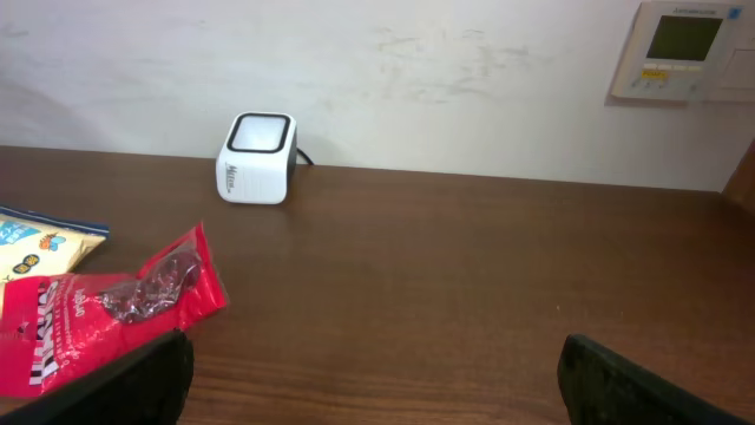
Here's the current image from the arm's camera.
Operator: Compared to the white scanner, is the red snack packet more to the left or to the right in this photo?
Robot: Left
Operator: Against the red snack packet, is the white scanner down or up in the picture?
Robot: Up
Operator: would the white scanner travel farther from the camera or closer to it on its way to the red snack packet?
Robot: Closer
